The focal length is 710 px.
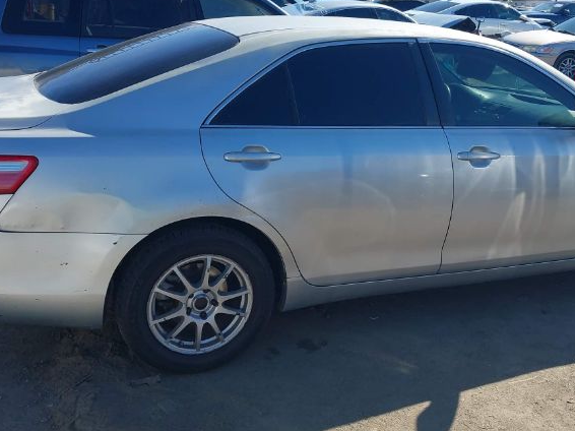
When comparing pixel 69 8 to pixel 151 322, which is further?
pixel 69 8

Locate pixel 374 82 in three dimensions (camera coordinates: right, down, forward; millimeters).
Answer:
(461, -704, 3700)

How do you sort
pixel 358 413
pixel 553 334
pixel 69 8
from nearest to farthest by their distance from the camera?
pixel 358 413 < pixel 553 334 < pixel 69 8

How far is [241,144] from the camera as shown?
335cm

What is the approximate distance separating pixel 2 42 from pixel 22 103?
3.05m

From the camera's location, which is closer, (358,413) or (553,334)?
(358,413)

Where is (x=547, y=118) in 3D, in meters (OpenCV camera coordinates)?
(1.52, -0.57, 4.03)

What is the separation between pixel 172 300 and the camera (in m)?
3.43

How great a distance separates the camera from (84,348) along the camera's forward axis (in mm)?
3723

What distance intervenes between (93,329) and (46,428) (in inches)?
31.7

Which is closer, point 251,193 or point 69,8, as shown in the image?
point 251,193

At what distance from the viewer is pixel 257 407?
330cm

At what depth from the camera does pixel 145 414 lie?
3.22 m

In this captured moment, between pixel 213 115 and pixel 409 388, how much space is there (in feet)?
5.32

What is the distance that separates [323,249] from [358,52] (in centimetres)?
107

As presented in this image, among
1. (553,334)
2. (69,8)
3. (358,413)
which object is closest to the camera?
(358,413)

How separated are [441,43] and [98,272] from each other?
2207 mm

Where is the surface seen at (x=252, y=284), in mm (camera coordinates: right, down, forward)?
(-168, 333, 3489)

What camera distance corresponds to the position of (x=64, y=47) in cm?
629

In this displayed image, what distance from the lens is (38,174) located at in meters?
3.07

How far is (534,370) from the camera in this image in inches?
142

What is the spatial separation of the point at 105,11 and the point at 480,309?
4349 millimetres

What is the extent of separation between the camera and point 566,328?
13.3 feet
